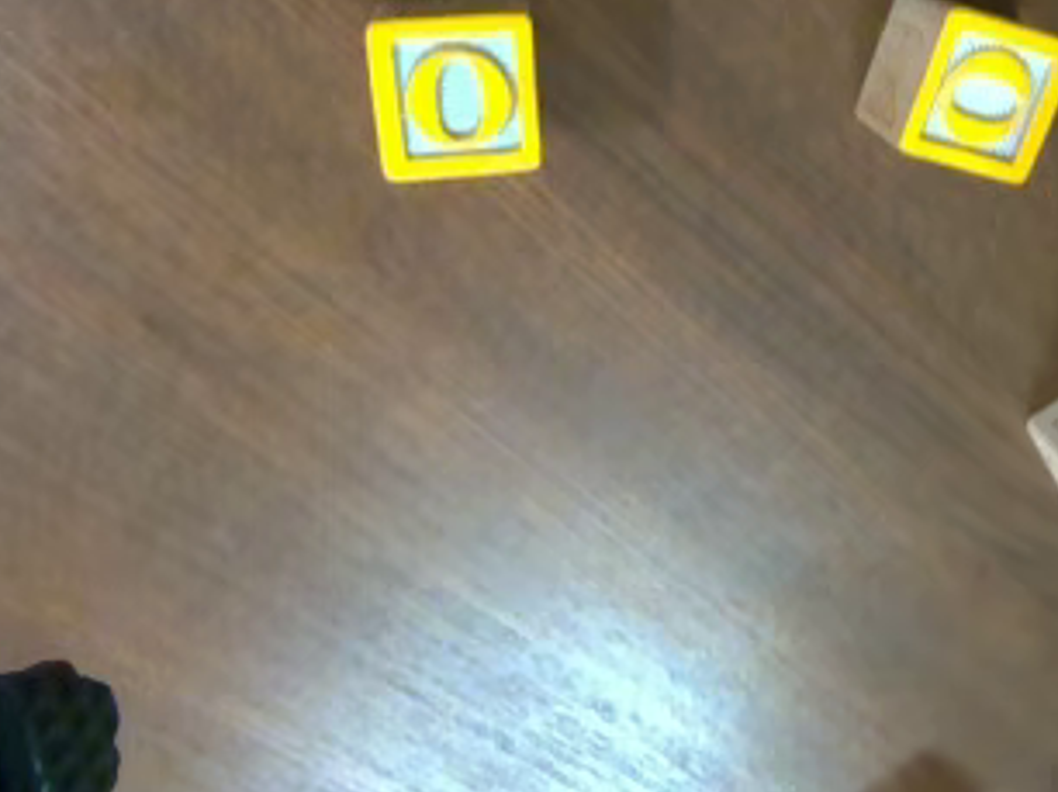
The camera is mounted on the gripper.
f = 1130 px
What does the yellow-faced wooden block at (x=444, y=46) measure across?
[1] 3cm [2] 1cm
1
